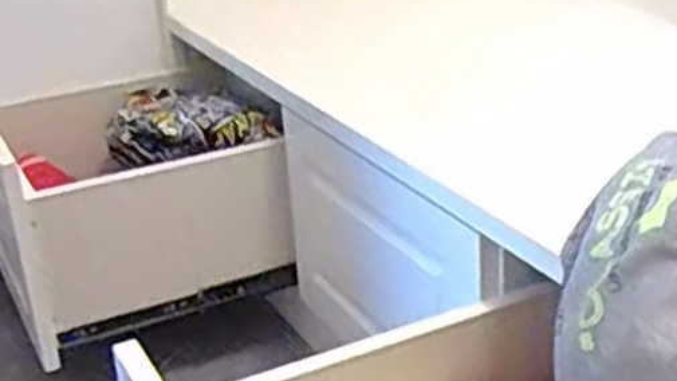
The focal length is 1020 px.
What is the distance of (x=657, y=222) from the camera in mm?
733

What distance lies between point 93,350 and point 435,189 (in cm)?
54.9

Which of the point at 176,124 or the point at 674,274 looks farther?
the point at 176,124

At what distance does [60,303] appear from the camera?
1320mm

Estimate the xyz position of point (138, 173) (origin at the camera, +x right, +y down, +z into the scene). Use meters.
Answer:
(-0.263, -0.022, 1.348)

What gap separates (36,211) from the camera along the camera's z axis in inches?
50.61

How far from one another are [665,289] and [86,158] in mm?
1225

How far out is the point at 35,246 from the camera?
1.278 m

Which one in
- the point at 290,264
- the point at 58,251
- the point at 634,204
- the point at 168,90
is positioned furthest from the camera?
the point at 168,90

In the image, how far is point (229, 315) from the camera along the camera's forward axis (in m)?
1.427

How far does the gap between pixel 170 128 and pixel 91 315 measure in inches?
11.02

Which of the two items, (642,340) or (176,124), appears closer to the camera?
(642,340)

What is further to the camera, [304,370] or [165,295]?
[165,295]

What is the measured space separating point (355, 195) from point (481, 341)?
0.525 metres

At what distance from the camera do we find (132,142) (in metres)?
1.464

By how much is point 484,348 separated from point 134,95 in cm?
89.9

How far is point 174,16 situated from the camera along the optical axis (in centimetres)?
174.7

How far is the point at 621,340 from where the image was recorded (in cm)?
70.7

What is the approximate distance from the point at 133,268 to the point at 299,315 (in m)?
0.253

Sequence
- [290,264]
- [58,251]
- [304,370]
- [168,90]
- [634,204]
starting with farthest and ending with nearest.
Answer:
1. [168,90]
2. [290,264]
3. [58,251]
4. [304,370]
5. [634,204]

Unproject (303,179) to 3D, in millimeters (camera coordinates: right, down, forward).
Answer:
(-49, -16, 1433)

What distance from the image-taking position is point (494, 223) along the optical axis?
1.539m

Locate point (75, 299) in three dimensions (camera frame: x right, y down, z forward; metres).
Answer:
(-0.343, 0.143, 1.330)
